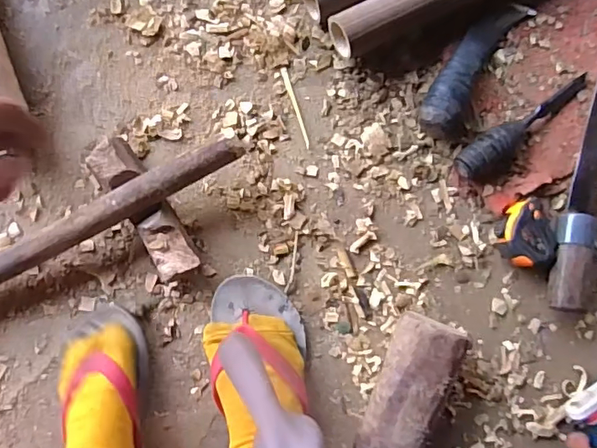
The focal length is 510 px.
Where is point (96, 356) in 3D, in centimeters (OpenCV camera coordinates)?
(-20.5, 13.3, 50.8)

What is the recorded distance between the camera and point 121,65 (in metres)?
0.569

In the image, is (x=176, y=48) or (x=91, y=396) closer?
(x=91, y=396)

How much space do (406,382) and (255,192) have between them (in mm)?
257

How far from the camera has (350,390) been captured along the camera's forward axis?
22.46 inches

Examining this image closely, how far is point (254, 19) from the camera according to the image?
585mm

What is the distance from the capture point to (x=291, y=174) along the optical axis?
1.913ft

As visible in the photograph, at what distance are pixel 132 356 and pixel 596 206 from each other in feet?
1.767

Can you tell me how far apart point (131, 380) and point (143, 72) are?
338mm

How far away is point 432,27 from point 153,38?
1.044ft

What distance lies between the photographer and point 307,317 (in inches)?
22.52

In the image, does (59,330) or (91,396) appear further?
(59,330)

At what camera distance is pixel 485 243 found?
592mm

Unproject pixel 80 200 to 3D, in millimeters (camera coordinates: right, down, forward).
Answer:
(-247, -27, 562)

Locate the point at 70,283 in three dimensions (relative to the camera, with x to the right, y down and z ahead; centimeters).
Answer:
(-25.5, 6.6, 55.7)

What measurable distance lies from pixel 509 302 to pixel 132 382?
0.421 m

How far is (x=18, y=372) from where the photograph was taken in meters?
0.544

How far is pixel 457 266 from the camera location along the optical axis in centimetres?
59.0

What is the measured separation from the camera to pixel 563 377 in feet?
1.916

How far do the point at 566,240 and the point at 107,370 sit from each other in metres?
0.506
